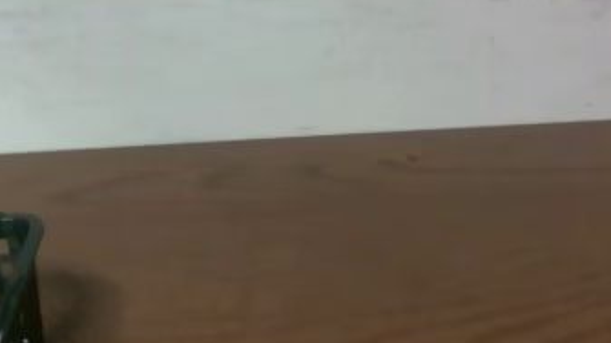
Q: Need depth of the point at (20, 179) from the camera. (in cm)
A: 53.1
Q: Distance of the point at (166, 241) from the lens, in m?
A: 0.445
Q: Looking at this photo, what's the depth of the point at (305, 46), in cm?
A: 58.5
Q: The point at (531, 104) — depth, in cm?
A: 65.6
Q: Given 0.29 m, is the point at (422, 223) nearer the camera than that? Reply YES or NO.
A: NO
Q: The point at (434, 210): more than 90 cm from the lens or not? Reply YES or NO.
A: NO
